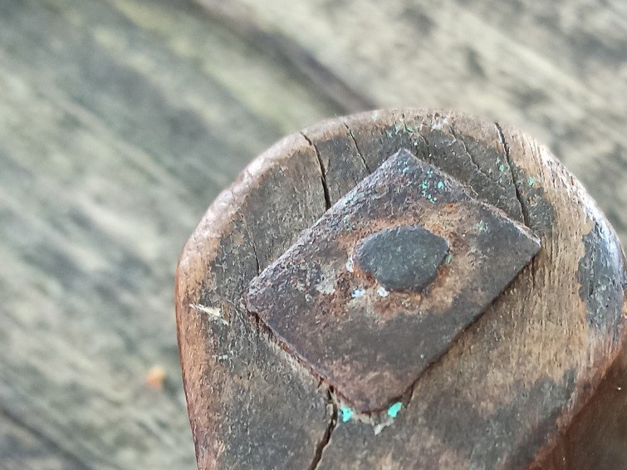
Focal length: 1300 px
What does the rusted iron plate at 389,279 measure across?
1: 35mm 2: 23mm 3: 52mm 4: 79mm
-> 2
